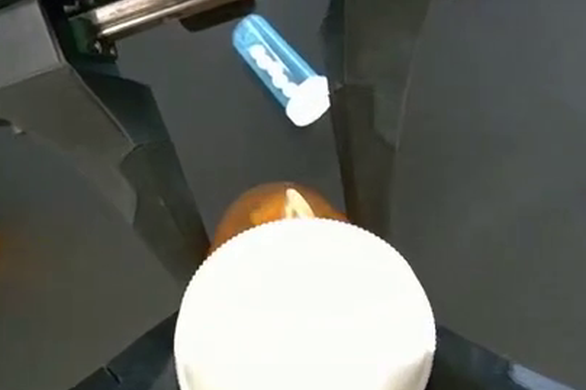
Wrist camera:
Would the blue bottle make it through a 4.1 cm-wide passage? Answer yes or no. Yes.
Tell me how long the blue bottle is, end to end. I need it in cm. 6.6 cm.
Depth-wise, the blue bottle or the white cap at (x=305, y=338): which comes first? The white cap.
